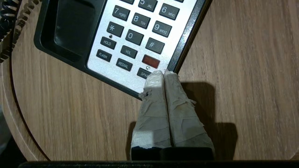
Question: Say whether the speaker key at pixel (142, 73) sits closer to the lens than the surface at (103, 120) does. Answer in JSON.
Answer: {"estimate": true}

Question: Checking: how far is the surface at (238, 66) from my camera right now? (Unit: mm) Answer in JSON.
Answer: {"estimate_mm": 150}

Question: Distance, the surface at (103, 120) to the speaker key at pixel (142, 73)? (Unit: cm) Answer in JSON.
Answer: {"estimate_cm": 8.0}

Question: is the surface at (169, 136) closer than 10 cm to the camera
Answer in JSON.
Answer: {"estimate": true}

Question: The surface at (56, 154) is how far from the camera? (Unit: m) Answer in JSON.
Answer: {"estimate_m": 0.187}

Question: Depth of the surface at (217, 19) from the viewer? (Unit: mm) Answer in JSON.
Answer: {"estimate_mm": 153}

